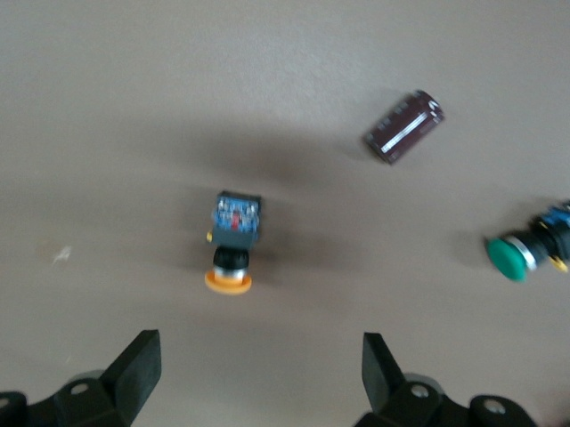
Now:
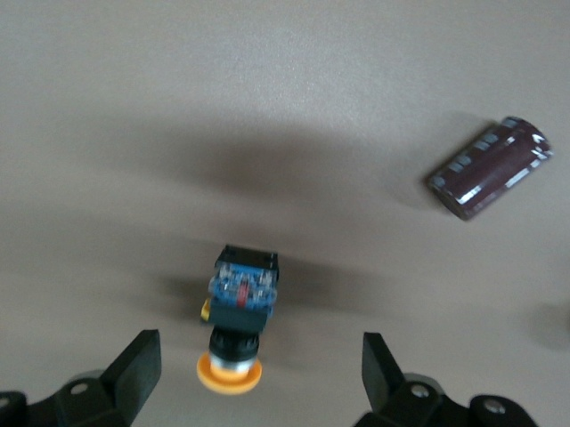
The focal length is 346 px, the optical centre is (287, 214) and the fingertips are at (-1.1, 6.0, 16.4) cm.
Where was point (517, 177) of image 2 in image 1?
[422, 133]
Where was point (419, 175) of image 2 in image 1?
[359, 134]
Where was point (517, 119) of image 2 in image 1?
[420, 91]
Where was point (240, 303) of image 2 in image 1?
[233, 227]
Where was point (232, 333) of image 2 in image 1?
[229, 249]
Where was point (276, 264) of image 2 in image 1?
[259, 200]
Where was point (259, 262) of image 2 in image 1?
[246, 199]
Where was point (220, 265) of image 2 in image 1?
[218, 199]
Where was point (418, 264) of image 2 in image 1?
[363, 201]
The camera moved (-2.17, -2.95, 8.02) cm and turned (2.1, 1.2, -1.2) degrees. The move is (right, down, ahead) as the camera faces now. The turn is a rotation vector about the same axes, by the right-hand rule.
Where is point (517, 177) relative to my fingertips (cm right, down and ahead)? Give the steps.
Match in image 1: (422, 133)
Lens distortion: small
With the camera's turn undone = (422, 133) rotated by (-2.1, -1.2, 1.2) degrees = (414, 150)
Shift in x = 414 - 517 = -103 px
Pixels from centre = 414 - 287 = 127 px
Depth = (focal length · move right - pixels from centre · move ahead) / shift = (346 · (-2.17) - 127 · 8.02) / (-103) = (-750.82 - 1018.54) / (-103) = -1769.36 / (-103) = 17.2 cm
Right of the camera ≈ 11.6 cm
Down from the camera ≈ -1.9 cm
From the fingertips = (right, down, depth) - fingertips = (11.6, -1.9, 17.2) - (-1.1, 6.0, 16.4) = (12.7, -7.9, 0.8) cm
Between the fingers? no
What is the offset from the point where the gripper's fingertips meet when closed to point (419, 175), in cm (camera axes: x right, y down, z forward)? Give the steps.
Match in image 1: (359, 134)
Lens distortion: small
With the camera's turn undone = (359, 134) rotated by (-2.1, -1.2, 1.2) degrees = (352, 149)
Shift in x = 352 - 419 = -67 px
Pixels from centre = 352 - 287 = 65 px
Depth = (focal length · move right - pixels from centre · move ahead) / shift = (346 · (-2.17) - 65 · 8.02) / (-67) = (-750.82 - 521.3) / (-67) = -1272.12 / (-67) = 19.0 cm
Right of the camera = (x - centre x) · depth / focal length = (419 - 287) · 19.0 / 346 = 7.2 cm
Down from the camera = (y - centre y) · depth / focal length = (175 - 214) · 19.0 / 346 = -2.1 cm
From the fingertips = (right, down, depth) - fingertips = (7.2, -2.1, 19.0) - (-1.1, 6.0, 16.4) = (8.3, -8.1, 2.6) cm
Between the fingers? no
